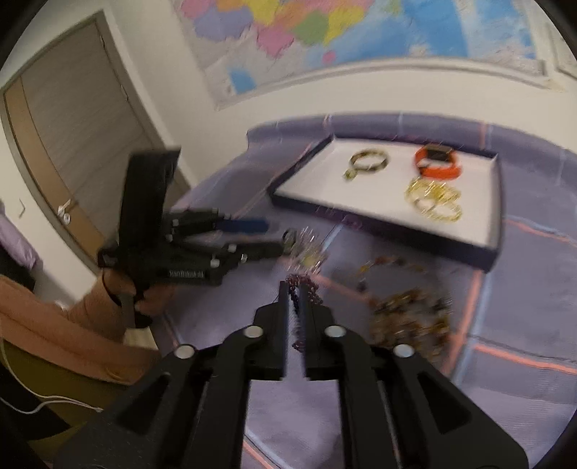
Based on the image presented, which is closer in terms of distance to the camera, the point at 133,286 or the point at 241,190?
the point at 133,286

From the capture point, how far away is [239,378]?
2.09 inches

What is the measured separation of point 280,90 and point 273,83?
0.029 meters

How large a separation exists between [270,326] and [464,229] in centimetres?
21.5

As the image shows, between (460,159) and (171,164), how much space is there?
0.366 m

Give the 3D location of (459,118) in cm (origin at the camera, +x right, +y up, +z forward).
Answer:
(29.2, 19.7, 26.2)

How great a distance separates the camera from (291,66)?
0.411 meters

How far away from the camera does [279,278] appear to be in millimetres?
229

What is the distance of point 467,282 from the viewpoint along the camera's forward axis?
0.471 feet

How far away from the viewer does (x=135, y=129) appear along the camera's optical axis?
105.1cm

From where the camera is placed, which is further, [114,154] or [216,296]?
[114,154]

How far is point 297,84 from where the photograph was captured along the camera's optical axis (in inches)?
17.63

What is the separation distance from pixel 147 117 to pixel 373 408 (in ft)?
5.304

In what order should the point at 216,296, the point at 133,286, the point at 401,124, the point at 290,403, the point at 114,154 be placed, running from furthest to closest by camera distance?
the point at 114,154 > the point at 401,124 > the point at 216,296 > the point at 133,286 > the point at 290,403

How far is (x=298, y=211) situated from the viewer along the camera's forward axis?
292 millimetres

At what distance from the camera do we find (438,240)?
162 mm

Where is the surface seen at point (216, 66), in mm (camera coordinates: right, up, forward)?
(-244, 541, 546)

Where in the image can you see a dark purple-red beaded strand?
(295,281)
